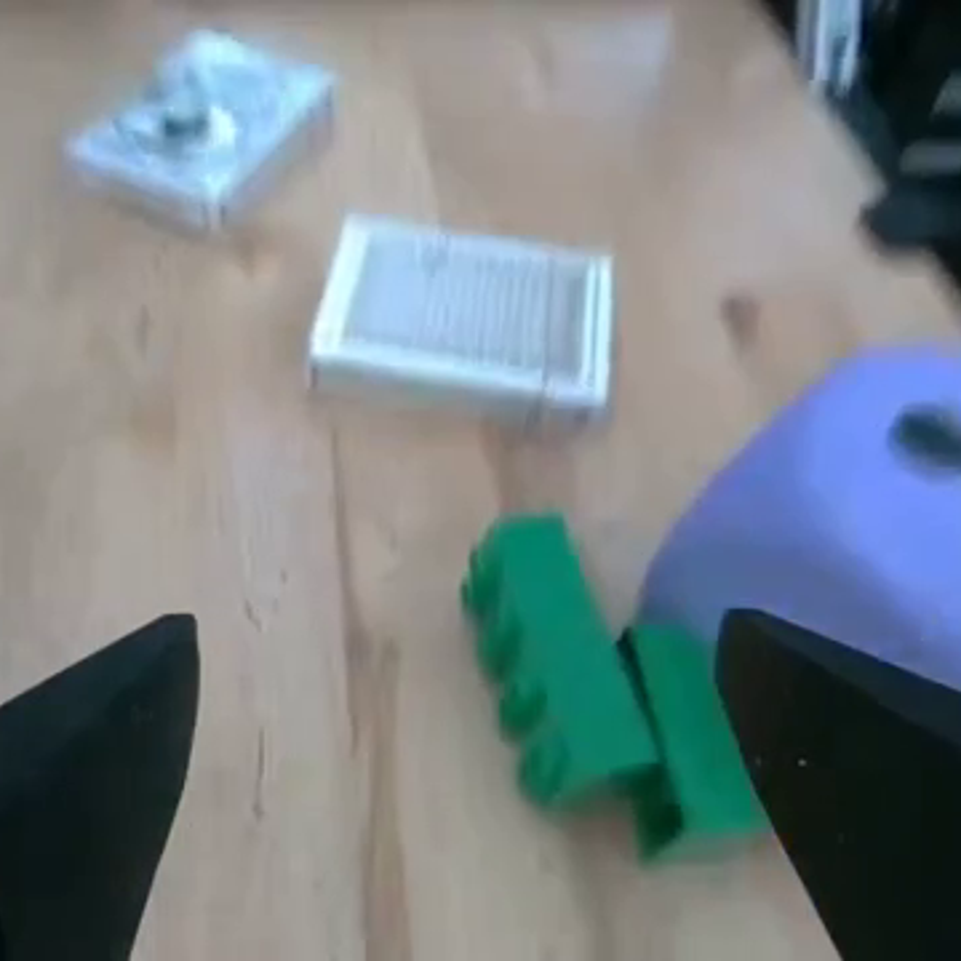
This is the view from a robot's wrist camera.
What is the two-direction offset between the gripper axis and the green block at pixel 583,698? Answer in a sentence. I'd say 1.4 inches to the right and 2.0 inches down.
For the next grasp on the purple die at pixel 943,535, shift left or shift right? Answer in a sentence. For the purple die at pixel 943,535, it's right.
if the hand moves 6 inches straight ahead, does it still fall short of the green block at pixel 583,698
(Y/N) N
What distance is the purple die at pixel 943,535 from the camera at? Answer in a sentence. The depth is 6.0 inches.
